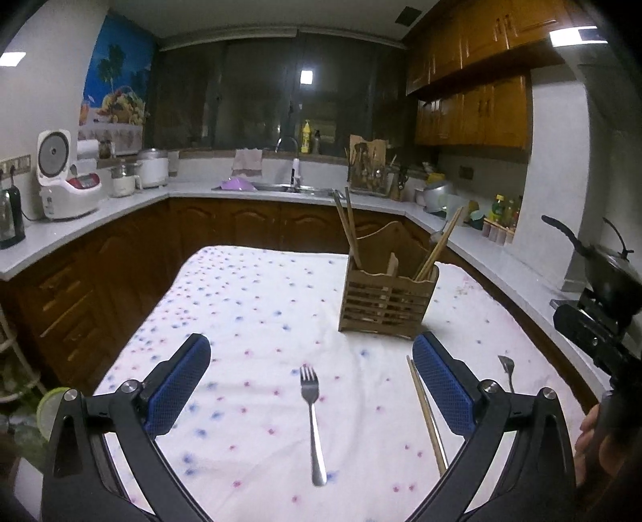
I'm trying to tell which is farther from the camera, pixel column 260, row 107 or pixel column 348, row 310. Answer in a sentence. Depth comparison of pixel column 260, row 107 and pixel column 348, row 310: the farther is pixel column 260, row 107.
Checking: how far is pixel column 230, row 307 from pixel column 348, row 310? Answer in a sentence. As the crow flies, pixel column 230, row 307 to pixel column 348, row 310 is 21.1 centimetres.
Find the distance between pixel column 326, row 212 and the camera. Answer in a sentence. The camera sees pixel column 326, row 212 at a depth of 135.3 centimetres.
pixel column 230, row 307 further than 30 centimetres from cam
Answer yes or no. Yes
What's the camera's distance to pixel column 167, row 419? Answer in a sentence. Seen from the camera, pixel column 167, row 419 lies at a depth of 6.3 centimetres.
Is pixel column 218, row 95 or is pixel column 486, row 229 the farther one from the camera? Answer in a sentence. In terms of distance to the camera, between pixel column 218, row 95 and pixel column 486, row 229 the larger belongs to pixel column 218, row 95.
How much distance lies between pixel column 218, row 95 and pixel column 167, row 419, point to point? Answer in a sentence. Taking depth into account, pixel column 218, row 95 and pixel column 167, row 419 are 230.4 centimetres apart.
